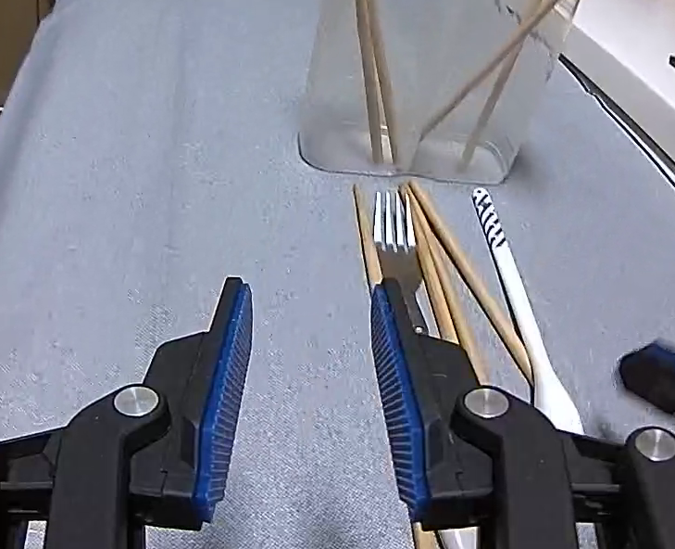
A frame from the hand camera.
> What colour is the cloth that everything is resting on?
The cloth is a bluish grey.
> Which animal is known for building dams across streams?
Beavers are known for building dams across streams.
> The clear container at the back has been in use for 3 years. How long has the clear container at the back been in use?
It has been in use for 3 years.
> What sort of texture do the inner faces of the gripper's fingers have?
They are covered in fine ridges.
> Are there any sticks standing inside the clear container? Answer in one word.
Yes
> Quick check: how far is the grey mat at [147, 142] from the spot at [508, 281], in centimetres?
22 cm
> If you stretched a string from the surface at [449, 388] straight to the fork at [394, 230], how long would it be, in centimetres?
23 cm
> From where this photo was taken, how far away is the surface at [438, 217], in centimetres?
32 cm
